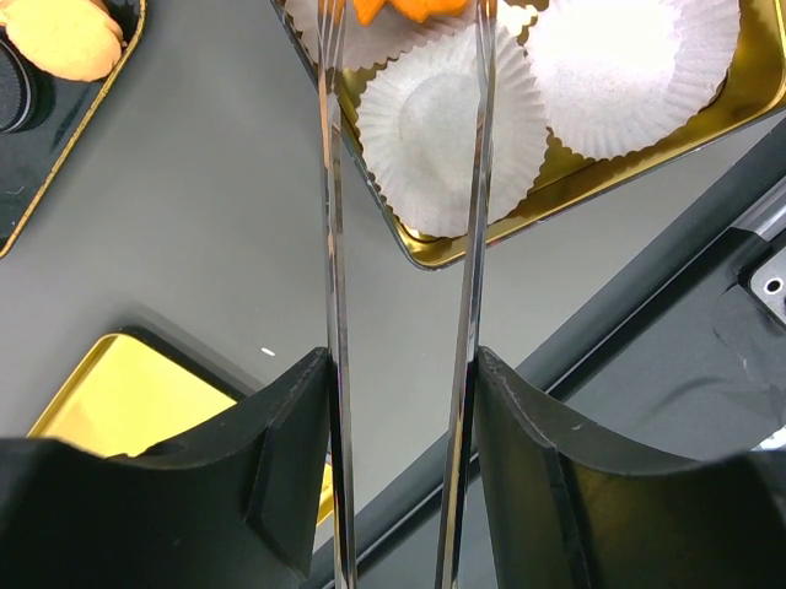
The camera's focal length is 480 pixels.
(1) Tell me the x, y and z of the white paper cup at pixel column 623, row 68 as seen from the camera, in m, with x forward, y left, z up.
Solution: [0.209, -0.098, 0.100]
